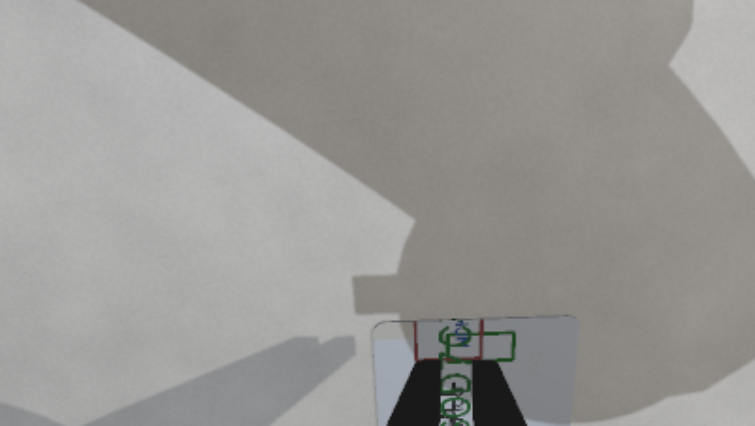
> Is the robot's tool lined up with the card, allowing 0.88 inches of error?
no
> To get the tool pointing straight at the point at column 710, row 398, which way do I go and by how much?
2.9 inches right, 1.7 inches down
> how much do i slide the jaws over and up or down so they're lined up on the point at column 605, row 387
1.6 inches right, 1.5 inches down
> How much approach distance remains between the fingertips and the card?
1.6 inches
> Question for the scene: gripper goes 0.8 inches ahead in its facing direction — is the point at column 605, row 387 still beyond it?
yes
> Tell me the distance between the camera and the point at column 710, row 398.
6.4 inches
